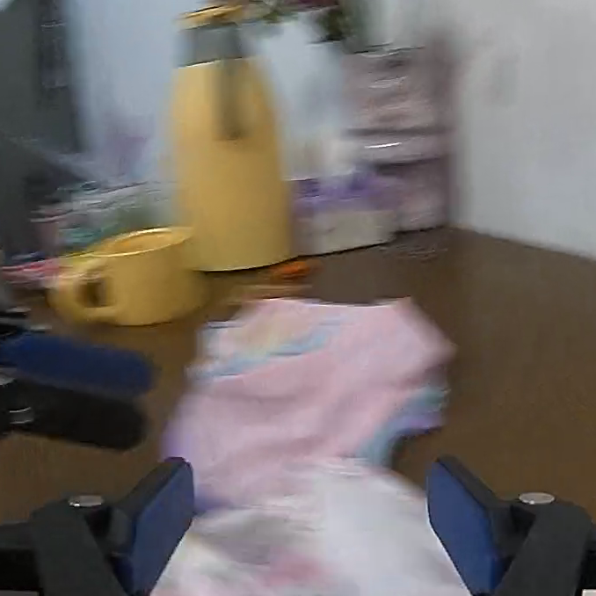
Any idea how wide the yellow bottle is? 4.9 inches
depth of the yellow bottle 29.5 inches
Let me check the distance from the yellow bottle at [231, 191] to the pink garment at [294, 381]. 14.3 inches
